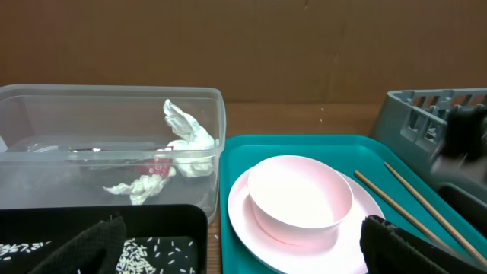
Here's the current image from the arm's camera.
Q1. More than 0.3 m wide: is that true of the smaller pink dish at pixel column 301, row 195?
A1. Nope

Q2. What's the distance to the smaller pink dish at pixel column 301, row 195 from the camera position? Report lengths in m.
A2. 0.320 m

